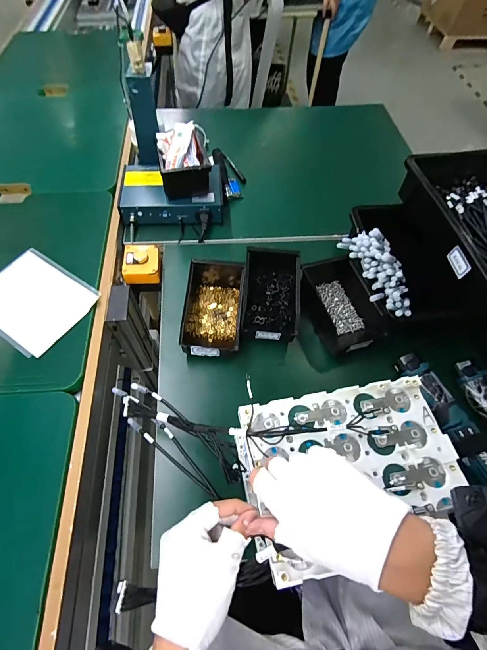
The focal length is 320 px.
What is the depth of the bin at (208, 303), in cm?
59.0
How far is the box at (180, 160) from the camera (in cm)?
70.3
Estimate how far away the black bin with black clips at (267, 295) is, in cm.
59.8
